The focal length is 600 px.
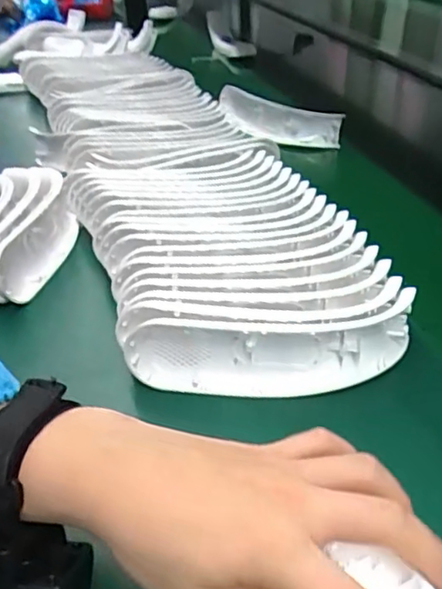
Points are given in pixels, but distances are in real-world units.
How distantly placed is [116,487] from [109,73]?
2.572ft

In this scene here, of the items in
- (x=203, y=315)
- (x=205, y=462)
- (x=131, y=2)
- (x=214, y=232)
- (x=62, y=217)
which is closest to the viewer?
(x=205, y=462)

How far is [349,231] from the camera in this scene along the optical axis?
19.54 inches

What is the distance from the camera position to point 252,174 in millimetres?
597

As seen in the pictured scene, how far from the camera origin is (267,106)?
0.827 metres

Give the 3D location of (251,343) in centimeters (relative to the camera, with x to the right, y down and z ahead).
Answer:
(2.0, 3.2, 39.3)

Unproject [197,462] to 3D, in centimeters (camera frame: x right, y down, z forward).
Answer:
(-1.0, 7.0, 25.2)

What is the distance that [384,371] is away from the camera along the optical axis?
16.04 inches

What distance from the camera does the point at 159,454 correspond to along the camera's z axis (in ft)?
0.834

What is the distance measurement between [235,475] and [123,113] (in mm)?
586

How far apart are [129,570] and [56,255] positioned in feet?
1.236

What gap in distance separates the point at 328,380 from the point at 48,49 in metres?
0.937

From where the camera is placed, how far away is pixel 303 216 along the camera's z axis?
1.734 feet

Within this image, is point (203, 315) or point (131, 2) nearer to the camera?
point (203, 315)

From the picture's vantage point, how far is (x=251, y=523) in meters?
0.225

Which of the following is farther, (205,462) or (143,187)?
(143,187)

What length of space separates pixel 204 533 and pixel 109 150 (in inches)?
19.68

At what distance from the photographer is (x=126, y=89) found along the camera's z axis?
33.14 inches

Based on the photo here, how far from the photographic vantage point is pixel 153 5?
1.564 meters

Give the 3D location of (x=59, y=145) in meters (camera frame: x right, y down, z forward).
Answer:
(-0.190, -0.176, 0.728)

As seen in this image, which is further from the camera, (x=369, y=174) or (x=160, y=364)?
(x=369, y=174)

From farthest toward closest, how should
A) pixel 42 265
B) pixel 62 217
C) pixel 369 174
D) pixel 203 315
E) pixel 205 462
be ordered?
pixel 369 174 > pixel 62 217 > pixel 42 265 > pixel 203 315 > pixel 205 462

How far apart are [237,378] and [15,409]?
6.70 inches
